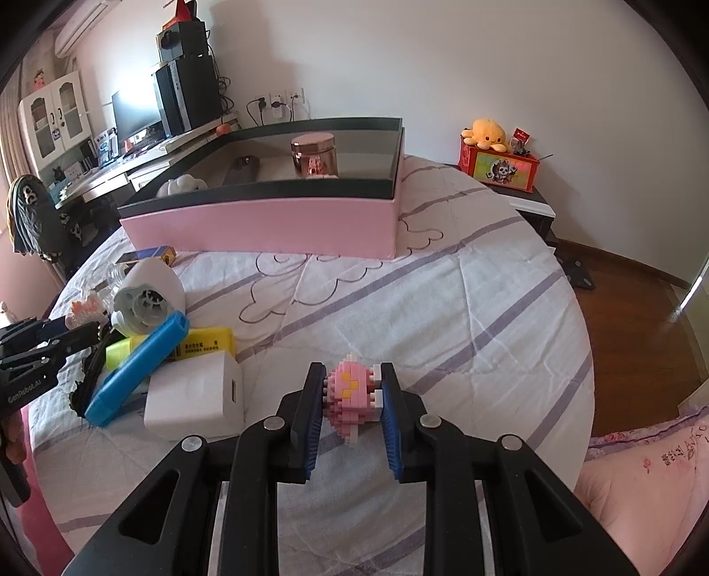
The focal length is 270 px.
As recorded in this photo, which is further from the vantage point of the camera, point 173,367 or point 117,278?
point 117,278

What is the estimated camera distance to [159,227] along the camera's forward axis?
0.670 feet

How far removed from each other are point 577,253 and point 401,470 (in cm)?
184.5

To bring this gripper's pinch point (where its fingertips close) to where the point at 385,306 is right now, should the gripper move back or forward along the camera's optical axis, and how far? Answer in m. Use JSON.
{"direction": "forward", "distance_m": 0.028}

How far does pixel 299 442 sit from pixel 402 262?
0.462 ft

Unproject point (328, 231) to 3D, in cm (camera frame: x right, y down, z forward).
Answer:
(-1.4, -4.9, 18.1)

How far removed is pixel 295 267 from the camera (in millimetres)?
189

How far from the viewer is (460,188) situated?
0.254m

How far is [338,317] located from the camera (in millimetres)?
155

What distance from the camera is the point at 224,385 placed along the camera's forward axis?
0.366 feet

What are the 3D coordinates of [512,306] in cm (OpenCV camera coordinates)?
(10.1, 0.2, 14.8)

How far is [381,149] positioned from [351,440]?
356 millimetres

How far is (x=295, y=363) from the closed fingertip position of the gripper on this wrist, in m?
0.030

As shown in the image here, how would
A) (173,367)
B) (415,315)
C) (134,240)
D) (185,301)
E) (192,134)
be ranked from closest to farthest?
(173,367), (415,315), (185,301), (134,240), (192,134)

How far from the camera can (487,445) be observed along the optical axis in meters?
0.066

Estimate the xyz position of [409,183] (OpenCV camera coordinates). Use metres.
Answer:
(0.064, -0.128, 0.265)

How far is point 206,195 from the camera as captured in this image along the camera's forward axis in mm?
175

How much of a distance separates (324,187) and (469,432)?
6.17 inches

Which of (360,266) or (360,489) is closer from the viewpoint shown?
(360,489)

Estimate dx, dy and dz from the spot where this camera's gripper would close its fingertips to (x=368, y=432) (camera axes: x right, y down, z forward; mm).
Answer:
(7, 19, -21)

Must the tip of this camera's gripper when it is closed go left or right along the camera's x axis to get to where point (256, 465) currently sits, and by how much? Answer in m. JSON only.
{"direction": "left", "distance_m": 0.024}

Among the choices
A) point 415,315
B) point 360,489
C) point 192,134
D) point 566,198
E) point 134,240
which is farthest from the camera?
point 566,198

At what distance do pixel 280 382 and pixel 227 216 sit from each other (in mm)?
132

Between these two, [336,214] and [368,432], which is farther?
[336,214]

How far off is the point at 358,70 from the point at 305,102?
296 millimetres

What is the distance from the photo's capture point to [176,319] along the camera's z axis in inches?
4.57

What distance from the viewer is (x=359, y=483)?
0.308 ft
